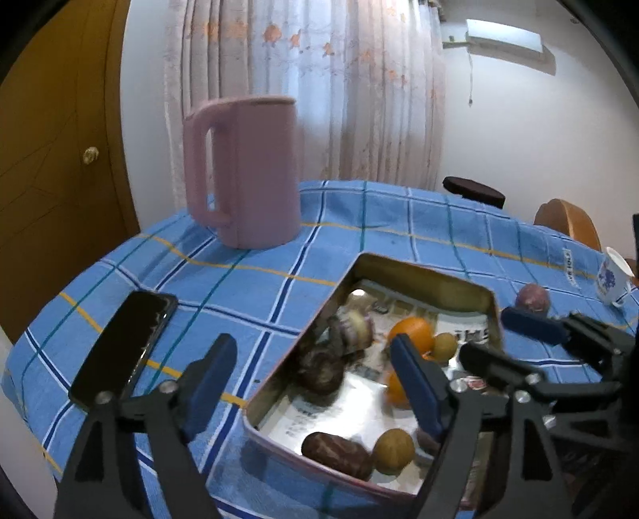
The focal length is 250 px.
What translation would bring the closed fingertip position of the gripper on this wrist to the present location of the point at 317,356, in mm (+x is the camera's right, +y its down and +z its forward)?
(4, 22, 29)

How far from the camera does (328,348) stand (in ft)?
0.585

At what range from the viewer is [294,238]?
0.371m

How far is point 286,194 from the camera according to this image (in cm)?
33.1

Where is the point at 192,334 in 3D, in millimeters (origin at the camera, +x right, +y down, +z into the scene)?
(-112, 58, 204)

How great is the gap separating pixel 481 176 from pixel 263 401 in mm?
2720

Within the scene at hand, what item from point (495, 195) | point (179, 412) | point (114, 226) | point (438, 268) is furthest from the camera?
point (495, 195)

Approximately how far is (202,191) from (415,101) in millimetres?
2060

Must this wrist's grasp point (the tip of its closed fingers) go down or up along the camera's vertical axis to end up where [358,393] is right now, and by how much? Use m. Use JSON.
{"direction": "down", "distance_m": 0.054}

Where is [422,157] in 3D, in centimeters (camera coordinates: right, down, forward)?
(97.6, -102.2, 183.7)

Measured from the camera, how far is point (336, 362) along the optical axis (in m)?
0.160

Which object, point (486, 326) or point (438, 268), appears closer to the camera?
point (486, 326)

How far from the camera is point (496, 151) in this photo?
1682 millimetres

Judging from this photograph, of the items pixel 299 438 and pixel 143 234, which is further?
pixel 143 234

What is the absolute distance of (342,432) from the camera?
13.7 centimetres

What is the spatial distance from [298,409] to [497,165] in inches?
106.88

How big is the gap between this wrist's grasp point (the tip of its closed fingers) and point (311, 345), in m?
0.048

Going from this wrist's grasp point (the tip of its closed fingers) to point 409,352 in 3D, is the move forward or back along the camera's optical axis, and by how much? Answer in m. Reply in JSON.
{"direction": "back", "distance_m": 0.035}

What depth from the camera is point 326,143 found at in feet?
3.685

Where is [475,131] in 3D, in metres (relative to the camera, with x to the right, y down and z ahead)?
(1.639, -1.420, 1.730)

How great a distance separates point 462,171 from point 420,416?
2708mm

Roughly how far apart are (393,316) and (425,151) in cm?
221.0

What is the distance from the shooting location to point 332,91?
997mm

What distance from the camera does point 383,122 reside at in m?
1.326

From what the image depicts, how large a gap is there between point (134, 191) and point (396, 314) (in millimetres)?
938

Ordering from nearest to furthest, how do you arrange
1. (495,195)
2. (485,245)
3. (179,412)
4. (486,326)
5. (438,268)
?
(179,412)
(486,326)
(438,268)
(485,245)
(495,195)

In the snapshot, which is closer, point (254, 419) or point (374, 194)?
point (254, 419)
